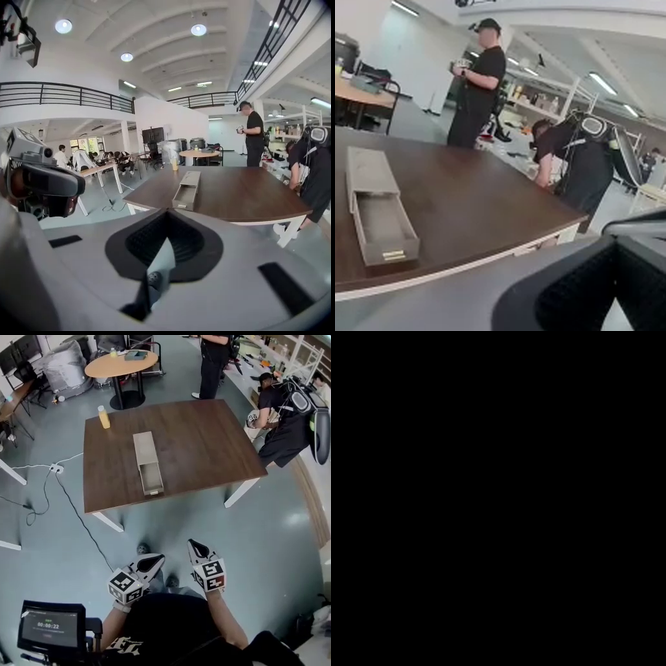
1. Could you work out the distance between the spot at pixel [528, 216] and the spot at pixel [425, 185] (metres)? A rough figure will do.
0.4 meters
2. is the spot at pixel [446, 26] behind the spot at pixel [510, 195] depth-wise
Return a boolean.
True
3. what is distance of the spot at pixel [528, 216] to the camera
Give it in metres. A rough figure will do.
0.8 meters
4. How far back from the lens is the spot at pixel [657, 66] (metres)? A rough figure will do.
2.5 meters
5. which is deeper the spot at pixel [617, 17] or the spot at pixel [425, 185]
The spot at pixel [617, 17]
6. Estimate how far from the lens the spot at pixel [487, 23] is. Give it in metres. A rough figure will do.
1.9 meters
7. Calculate the distance from the spot at pixel [657, 66] to the spot at pixel [510, 195]. Give it in metres. A rough figure will do.
3.3 meters
8. The spot at pixel [446, 26] to the spot at pixel [617, 17], how far (metres)? A rough figure will do.
5.4 meters
